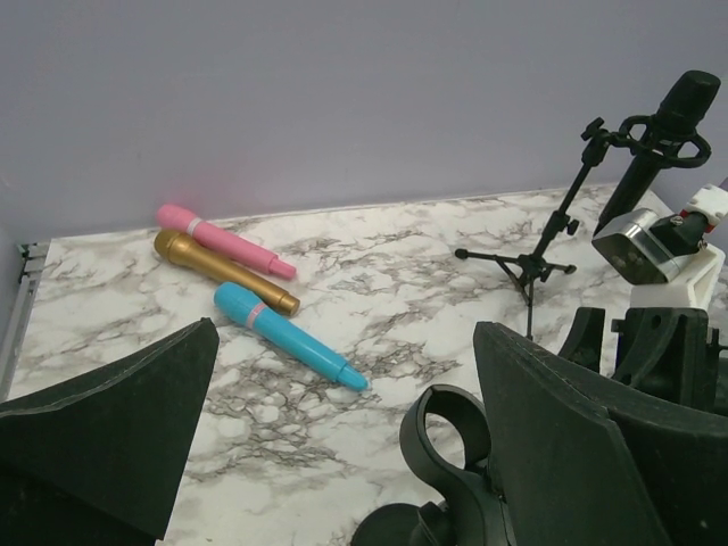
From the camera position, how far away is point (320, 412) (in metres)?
0.536

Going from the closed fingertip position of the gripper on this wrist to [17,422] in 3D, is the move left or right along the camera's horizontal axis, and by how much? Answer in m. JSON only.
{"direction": "left", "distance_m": 0.048}

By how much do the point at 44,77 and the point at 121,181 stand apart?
15.8 cm

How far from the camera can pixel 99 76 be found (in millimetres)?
534

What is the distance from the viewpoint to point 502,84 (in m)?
0.682

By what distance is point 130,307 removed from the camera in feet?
1.987

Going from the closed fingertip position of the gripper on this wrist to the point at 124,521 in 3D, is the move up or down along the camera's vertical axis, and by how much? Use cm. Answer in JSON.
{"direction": "down", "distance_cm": 3.1}

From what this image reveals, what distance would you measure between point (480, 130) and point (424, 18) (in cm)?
21.7

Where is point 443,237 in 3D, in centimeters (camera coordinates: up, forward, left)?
(7.0, 75.9, -12.9)

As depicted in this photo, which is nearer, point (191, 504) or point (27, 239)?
point (191, 504)

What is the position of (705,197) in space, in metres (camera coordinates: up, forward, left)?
(0.046, 0.247, -0.190)

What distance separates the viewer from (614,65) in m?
0.707

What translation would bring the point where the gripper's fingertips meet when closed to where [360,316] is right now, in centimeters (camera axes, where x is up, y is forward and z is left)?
(-3.6, 48.5, 0.4)

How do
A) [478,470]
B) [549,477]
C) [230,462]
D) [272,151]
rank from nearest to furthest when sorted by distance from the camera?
[549,477], [478,470], [230,462], [272,151]

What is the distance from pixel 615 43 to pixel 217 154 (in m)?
0.628

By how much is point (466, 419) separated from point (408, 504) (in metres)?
0.255

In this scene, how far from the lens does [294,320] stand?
619 millimetres

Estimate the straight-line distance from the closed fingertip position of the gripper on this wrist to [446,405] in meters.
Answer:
0.140

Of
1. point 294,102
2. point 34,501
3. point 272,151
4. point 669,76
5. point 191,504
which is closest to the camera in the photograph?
point 34,501

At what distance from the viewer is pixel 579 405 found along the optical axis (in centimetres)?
8.0

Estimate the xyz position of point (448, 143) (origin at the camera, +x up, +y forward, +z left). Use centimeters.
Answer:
(22.5, 74.4, -13.7)

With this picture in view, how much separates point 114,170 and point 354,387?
0.457 metres

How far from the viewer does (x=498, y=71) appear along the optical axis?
26.14 inches

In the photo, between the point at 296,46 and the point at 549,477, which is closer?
the point at 549,477

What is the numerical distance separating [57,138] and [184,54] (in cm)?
20.7

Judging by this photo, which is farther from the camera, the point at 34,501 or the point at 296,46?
the point at 296,46

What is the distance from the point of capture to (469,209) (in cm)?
81.2
